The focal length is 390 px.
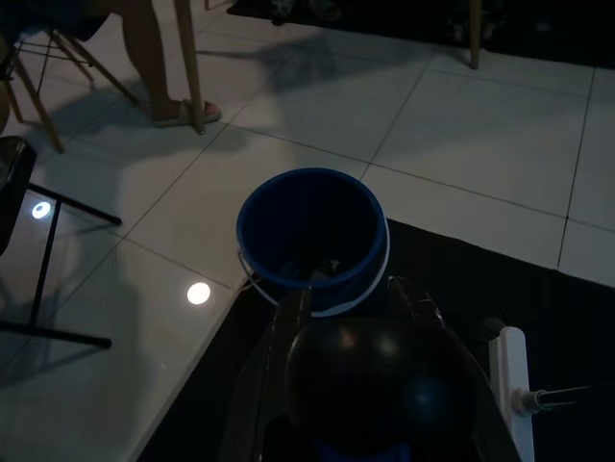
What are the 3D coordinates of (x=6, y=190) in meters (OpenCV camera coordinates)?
(-0.595, -0.079, 0.749)

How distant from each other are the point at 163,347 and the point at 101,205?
0.544 meters

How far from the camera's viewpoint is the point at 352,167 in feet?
3.803

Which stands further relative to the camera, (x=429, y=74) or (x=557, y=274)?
(x=429, y=74)

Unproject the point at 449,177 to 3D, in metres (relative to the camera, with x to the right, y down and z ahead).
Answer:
(0.386, -0.150, 1.096)

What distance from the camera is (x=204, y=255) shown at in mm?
1025

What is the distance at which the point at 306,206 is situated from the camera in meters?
0.811

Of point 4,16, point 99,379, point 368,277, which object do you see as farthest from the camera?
point 4,16

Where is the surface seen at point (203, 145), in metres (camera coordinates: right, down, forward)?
(-0.363, -0.282, 1.289)

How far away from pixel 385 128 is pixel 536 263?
60.1 centimetres

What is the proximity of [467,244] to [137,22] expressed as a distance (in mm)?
1096

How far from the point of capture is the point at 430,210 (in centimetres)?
103.5

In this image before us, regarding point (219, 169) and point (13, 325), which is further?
point (219, 169)

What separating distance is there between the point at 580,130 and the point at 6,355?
1.652 meters

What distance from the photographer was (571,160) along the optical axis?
1.081 meters

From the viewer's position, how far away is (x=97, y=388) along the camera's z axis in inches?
33.53

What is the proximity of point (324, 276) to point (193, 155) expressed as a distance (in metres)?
0.663

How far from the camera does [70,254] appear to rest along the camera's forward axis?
108.0 centimetres

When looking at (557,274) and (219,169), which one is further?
(219,169)

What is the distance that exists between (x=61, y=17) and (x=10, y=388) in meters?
0.979

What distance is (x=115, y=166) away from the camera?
127.8cm

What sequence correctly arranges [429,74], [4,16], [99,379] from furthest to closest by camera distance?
[429,74], [4,16], [99,379]

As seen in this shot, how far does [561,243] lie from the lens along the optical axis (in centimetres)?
93.3
